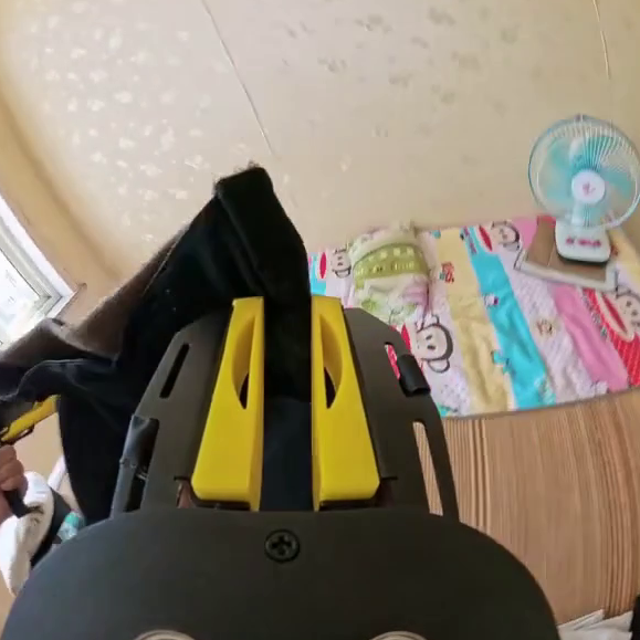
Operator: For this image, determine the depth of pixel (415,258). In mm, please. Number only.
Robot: 1074
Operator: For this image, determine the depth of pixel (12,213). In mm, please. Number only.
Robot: 1097
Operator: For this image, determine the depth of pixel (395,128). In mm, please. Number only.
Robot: 988
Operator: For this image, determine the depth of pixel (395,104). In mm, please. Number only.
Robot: 927
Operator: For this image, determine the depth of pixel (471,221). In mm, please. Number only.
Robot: 1181
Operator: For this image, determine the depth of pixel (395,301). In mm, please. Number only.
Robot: 995
